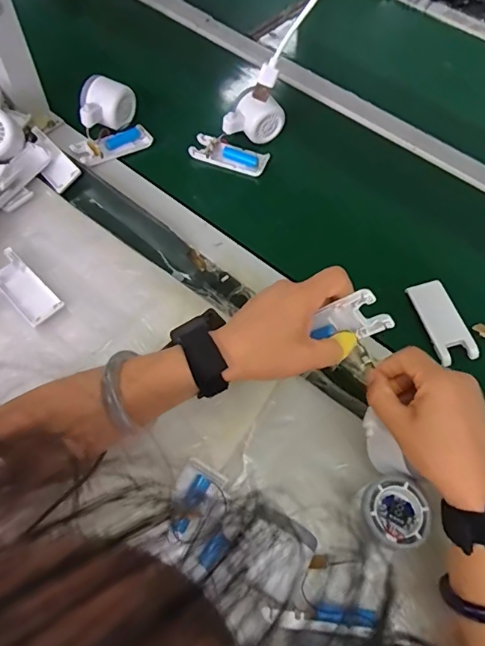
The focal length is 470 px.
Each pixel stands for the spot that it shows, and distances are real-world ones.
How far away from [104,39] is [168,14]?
0.119 metres

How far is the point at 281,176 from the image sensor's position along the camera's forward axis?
2.461ft

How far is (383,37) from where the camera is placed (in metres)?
0.802

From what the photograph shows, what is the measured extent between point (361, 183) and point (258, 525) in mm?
570

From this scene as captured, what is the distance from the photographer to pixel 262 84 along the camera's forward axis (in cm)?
35.2

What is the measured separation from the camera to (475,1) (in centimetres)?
86.3

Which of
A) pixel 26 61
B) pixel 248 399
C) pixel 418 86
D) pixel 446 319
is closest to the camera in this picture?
pixel 248 399

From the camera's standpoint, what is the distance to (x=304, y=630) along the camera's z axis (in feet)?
1.144

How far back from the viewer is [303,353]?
0.354 metres

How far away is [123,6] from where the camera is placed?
780 millimetres

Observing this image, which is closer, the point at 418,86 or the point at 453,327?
the point at 453,327

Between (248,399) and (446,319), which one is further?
(446,319)

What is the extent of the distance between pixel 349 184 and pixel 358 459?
1.537 feet

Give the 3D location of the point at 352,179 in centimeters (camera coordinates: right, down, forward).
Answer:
(17.8, -23.3, 75.4)

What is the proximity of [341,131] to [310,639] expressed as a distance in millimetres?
645

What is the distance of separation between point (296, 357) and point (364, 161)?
49.3 centimetres

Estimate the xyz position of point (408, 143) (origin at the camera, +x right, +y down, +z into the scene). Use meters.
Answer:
(0.248, -0.270, 0.697)

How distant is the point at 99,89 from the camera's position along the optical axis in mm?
597

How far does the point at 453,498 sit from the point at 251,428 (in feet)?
0.598

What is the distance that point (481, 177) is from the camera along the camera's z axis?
67.3 cm

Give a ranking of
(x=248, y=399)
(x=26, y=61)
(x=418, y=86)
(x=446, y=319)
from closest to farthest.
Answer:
1. (x=248, y=399)
2. (x=446, y=319)
3. (x=26, y=61)
4. (x=418, y=86)

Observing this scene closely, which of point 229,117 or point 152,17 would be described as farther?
point 152,17

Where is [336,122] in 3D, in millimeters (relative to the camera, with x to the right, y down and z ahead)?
(141, -300, 698)
